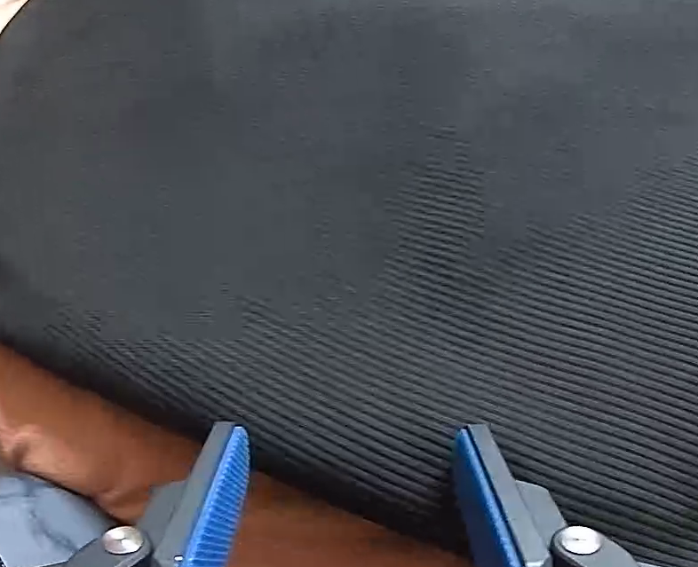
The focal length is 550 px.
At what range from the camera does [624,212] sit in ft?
0.48

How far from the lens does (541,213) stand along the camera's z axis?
0.15 m

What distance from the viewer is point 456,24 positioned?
195mm

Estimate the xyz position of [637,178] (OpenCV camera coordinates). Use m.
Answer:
(0.088, -0.032, 0.154)

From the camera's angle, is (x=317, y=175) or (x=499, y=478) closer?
(x=499, y=478)

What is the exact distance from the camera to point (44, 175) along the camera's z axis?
196 mm

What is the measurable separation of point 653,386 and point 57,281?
17.5cm

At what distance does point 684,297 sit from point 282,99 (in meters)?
0.14

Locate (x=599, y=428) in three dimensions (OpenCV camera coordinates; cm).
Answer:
(5.6, 3.2, 11.5)

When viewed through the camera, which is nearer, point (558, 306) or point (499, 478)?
point (499, 478)

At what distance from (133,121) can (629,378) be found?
188 millimetres

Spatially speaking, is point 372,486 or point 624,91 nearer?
point 372,486

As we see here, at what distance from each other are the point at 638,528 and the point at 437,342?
0.07m

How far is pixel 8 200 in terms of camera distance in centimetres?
19.4

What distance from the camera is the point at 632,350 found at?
0.12 metres

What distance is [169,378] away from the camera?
14.0 centimetres

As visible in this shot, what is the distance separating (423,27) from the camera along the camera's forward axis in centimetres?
19.6

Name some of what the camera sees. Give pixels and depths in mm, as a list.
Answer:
- black ribbed garment (444, 197): 158 mm
